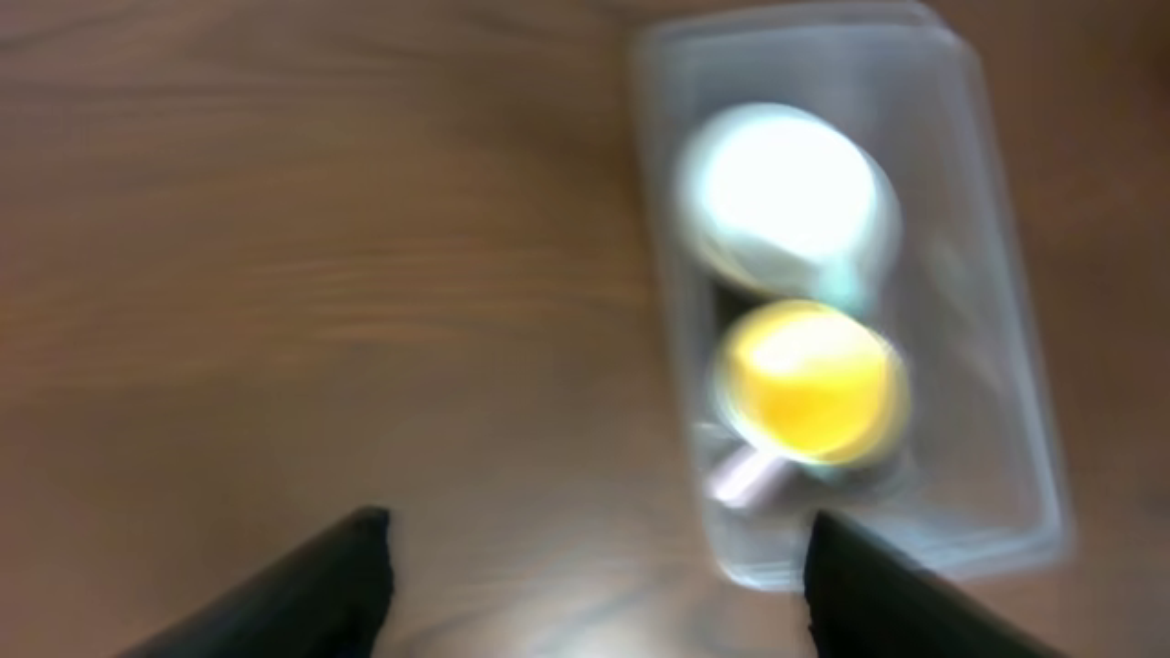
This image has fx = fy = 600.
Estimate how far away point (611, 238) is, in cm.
43.1
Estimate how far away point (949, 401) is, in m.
0.417
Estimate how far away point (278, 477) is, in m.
0.397
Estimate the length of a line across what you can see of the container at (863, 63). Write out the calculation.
Real size ~ 26.6 cm
Opposite edges: (668, 327), (1017, 265)
Size in the image = sqrt((1017 - 668)**2 + (327 - 265)**2) = 354 px
